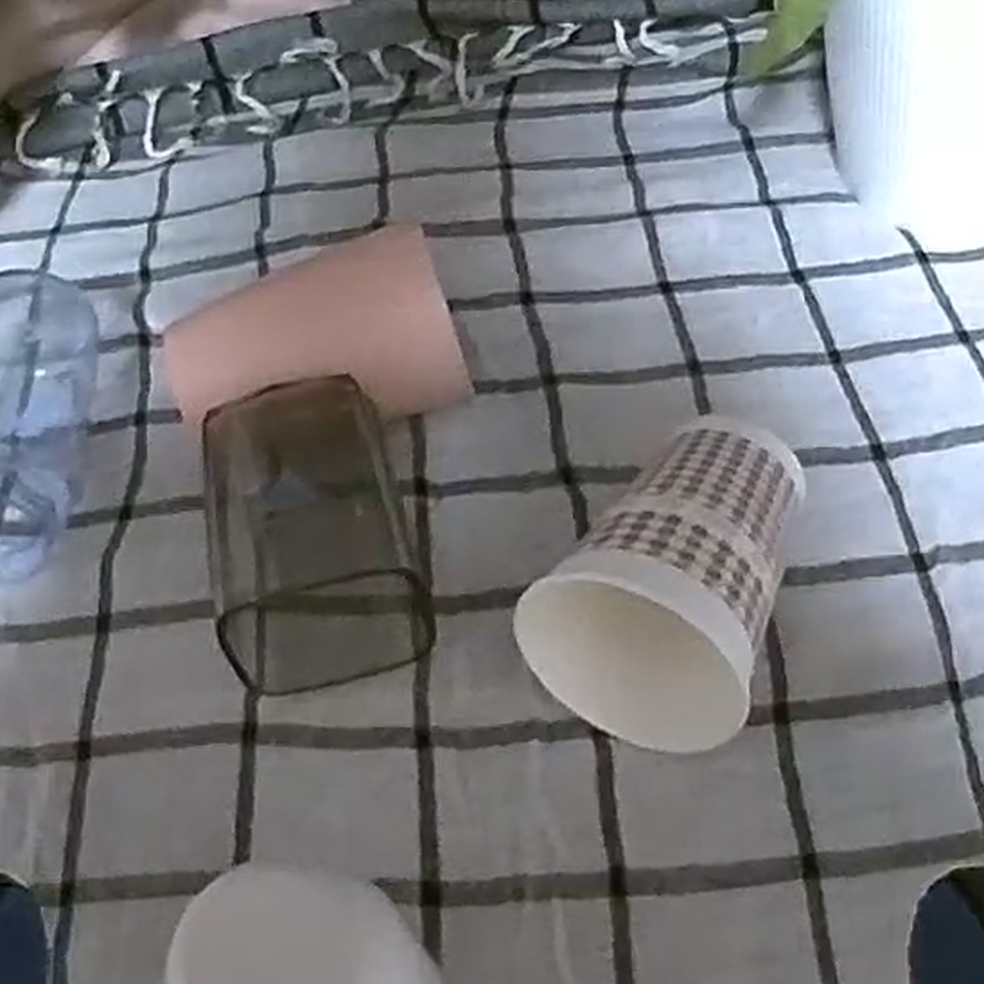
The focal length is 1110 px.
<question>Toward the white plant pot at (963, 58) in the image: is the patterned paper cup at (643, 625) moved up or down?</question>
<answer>up</answer>
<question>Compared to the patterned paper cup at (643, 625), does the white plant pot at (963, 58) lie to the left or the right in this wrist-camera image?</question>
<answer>right</answer>
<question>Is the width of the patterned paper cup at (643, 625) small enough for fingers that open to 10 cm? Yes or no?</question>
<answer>yes</answer>
